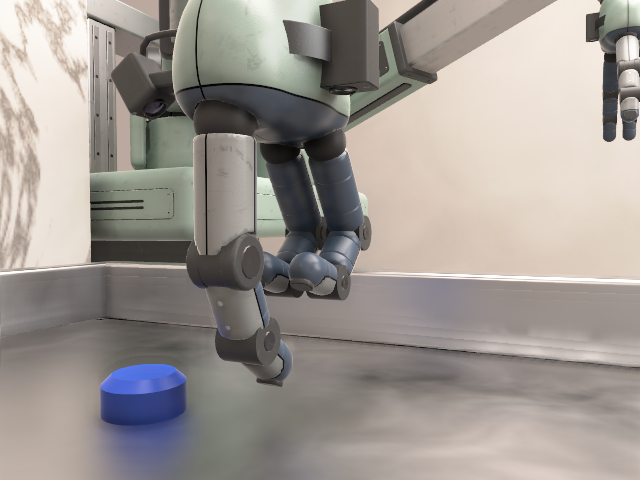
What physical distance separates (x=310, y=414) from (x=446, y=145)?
60.42 inches

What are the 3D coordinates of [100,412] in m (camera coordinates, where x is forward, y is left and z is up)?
(0.213, 0.088, -0.069)

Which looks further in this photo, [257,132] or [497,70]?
[497,70]

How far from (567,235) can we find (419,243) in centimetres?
42.7

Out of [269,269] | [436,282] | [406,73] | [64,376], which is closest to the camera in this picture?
[269,269]

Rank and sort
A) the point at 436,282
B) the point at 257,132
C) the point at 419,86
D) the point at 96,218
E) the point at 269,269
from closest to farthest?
the point at 257,132
the point at 269,269
the point at 436,282
the point at 96,218
the point at 419,86

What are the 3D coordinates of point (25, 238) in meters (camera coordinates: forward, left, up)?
(0.571, 0.315, 0.002)

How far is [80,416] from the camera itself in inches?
8.41

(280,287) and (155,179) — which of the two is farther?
(155,179)

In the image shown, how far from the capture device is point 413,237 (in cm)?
170.4

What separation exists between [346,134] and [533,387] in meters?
1.60

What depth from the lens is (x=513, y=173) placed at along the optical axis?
1.57 m

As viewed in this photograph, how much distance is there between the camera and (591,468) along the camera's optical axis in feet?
0.54

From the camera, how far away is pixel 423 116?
1680 mm

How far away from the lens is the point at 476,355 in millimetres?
331

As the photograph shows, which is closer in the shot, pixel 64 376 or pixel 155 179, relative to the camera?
pixel 64 376

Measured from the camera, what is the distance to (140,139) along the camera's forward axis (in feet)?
2.36

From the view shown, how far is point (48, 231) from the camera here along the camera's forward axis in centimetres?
59.6

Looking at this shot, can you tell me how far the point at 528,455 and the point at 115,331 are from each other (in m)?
0.30

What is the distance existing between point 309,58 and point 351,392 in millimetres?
145

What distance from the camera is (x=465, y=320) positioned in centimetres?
33.5

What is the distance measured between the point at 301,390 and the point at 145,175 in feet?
1.57

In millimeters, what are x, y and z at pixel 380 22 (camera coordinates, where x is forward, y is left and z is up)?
(1733, -197, 707)
